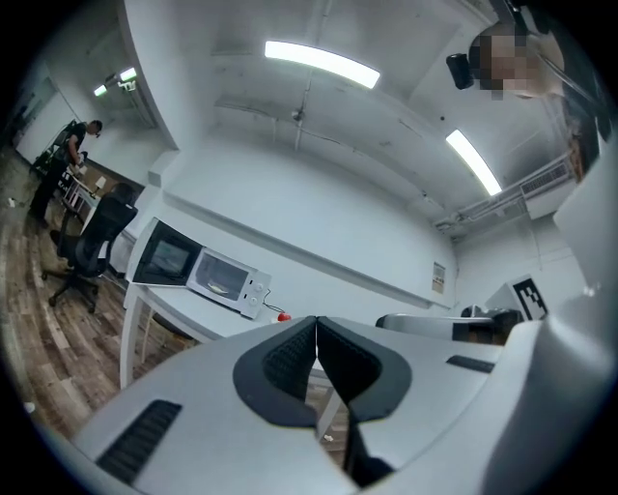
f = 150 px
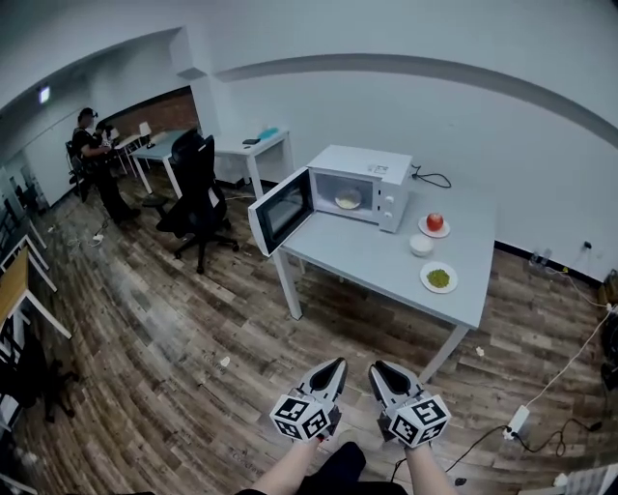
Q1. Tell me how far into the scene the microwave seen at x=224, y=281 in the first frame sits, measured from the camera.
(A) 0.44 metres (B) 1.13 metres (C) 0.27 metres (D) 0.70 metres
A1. (D)

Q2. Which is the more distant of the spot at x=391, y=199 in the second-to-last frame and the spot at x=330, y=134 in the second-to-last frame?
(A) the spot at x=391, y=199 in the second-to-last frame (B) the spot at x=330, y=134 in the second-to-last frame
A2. (A)

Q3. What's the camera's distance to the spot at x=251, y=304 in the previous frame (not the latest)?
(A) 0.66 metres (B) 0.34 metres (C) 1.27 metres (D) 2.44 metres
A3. (A)

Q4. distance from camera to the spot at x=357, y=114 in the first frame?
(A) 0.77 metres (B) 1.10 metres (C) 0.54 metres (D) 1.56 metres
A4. (D)

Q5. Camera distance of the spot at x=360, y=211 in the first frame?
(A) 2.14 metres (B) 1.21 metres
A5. (A)

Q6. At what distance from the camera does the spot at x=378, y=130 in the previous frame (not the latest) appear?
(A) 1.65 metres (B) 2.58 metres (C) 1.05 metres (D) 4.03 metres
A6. (A)

